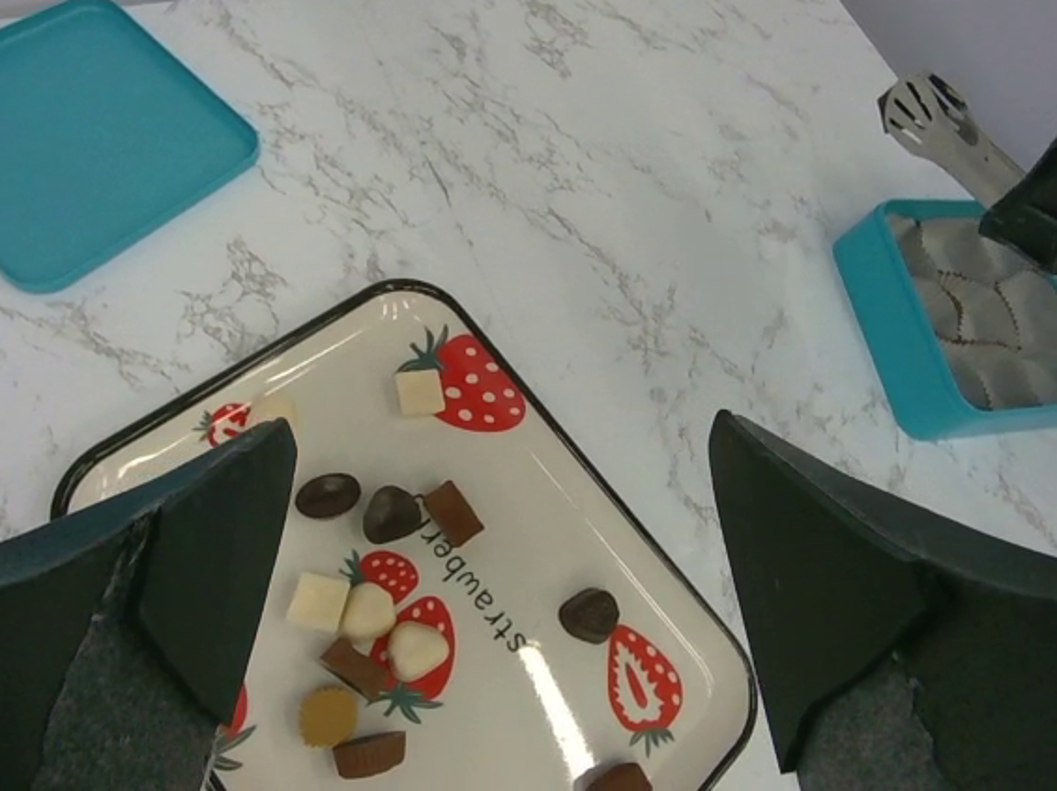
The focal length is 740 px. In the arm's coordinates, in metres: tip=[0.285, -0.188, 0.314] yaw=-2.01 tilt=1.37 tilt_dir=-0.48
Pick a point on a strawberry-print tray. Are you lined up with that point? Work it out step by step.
Strawberry-print tray: pixel (530, 707)
Going straight down, the gripper lands at: (381, 621)
Offset right in the picture: about 0.087 m
Offset up in the picture: about -0.041 m
Picture right, in the arm's axes = (cos(yaw), sin(yaw)) = (cos(-2.01), sin(-2.01)) = (-0.425, -0.905)
Picture up, in the arm's axes = (-sin(yaw), cos(yaw)) = (0.905, -0.425)
Move = offset right * picture right + offset up * picture up = 0.087 * (-0.425, -0.905) + (-0.041) * (0.905, -0.425) = (-0.074, -0.061) m
New position = tip + move = (0.285, -0.188) + (-0.074, -0.061) = (0.211, -0.249) m
Length of the move = sqrt((-0.074)^2 + (-0.061)^2) = 0.096 m
Lined up (within 0.02 m)? 0.096 >= 0.02, so no
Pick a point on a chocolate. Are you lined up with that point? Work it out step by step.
Chocolate: pixel (590, 618)
Going straight down, the gripper lands at: (381, 621)
Offset right in the picture: about 0.119 m
Offset up in the picture: about 0.005 m
Picture right, in the arm's axes = (cos(yaw), sin(yaw)) = (cos(-2.01), sin(-2.01)) = (-0.425, -0.905)
Picture up, in the arm's axes = (-sin(yaw), cos(yaw)) = (0.905, -0.425)
Move = offset right * picture right + offset up * picture up = 0.119 * (-0.425, -0.905) + 0.005 * (0.905, -0.425) = (-0.046, -0.110) m
New position = tip + move = (0.285, -0.188) + (-0.046, -0.110) = (0.239, -0.298) m
Length of the move = sqrt((-0.046)^2 + (-0.110)^2) = 0.119 m
Lined up (within 0.02 m)? 0.119 >= 0.02, so no
